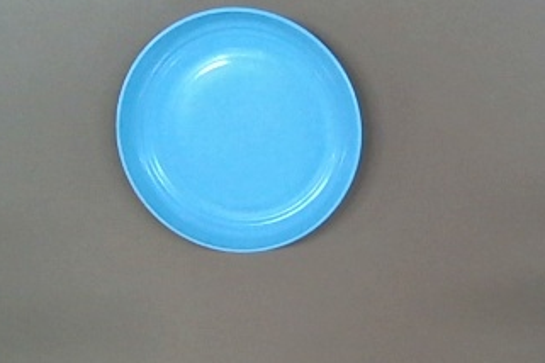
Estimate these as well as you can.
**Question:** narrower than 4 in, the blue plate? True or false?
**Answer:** False.

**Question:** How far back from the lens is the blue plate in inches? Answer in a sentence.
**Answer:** The blue plate lies at roughly 21.5 in from the camera.

